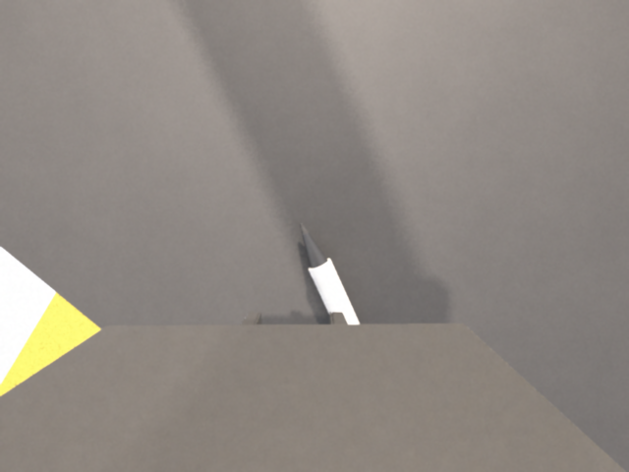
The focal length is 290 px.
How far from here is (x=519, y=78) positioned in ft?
0.579

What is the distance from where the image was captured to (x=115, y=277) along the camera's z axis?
0.199 meters

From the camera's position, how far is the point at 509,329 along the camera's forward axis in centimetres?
20.1

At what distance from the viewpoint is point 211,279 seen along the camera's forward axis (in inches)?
7.82

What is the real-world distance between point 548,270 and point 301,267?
169 millimetres

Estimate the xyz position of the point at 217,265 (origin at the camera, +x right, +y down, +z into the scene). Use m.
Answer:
(-0.067, 0.021, 0.197)

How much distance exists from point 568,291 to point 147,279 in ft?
0.954

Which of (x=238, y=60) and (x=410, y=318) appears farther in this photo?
(x=410, y=318)

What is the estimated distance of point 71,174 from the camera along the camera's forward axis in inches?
7.44

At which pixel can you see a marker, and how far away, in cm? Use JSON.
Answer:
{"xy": [326, 279], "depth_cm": 18.1}

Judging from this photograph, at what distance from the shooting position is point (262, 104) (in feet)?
0.593

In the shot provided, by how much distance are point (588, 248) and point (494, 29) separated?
15.3 centimetres

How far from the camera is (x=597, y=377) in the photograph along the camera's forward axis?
20.6cm

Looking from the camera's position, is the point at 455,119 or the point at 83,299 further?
the point at 83,299

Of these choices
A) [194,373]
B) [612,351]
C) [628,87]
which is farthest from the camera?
[612,351]

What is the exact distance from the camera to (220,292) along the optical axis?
200mm

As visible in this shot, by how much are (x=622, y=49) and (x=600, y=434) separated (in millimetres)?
265

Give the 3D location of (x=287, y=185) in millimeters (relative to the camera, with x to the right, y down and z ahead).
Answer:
(-18, -33, 188)
